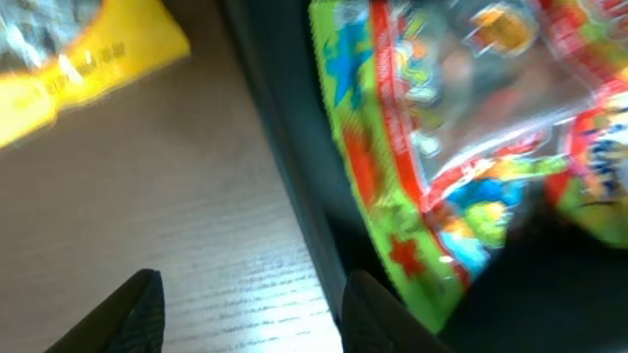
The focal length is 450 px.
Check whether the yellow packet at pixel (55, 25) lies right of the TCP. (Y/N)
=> N
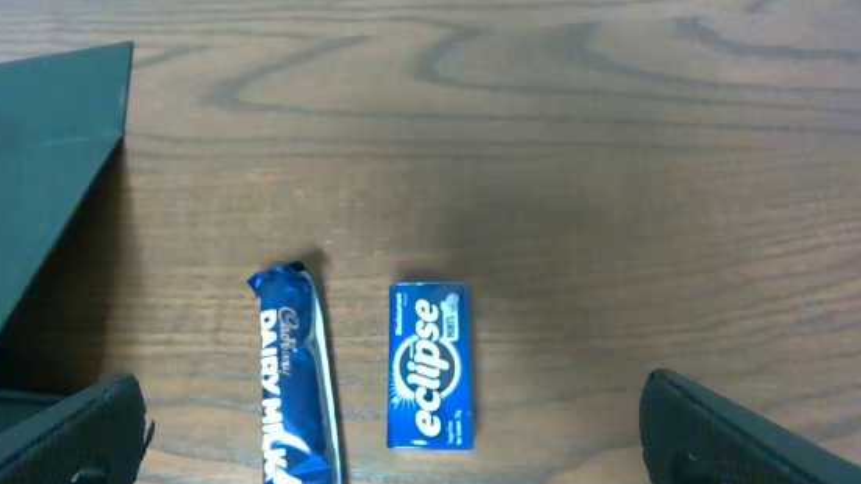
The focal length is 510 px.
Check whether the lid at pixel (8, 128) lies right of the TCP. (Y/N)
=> N
